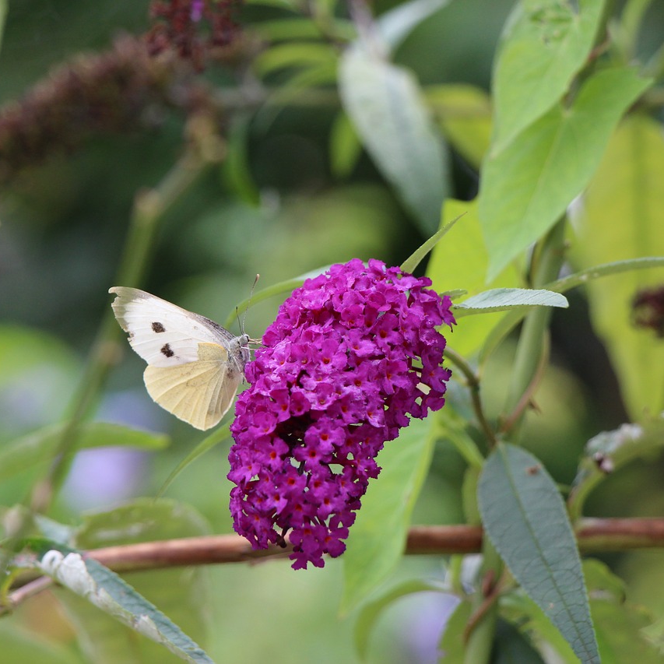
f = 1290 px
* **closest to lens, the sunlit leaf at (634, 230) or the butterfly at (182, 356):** the butterfly
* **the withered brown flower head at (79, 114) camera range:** 327 millimeters
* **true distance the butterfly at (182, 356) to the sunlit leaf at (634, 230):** 114 millimeters
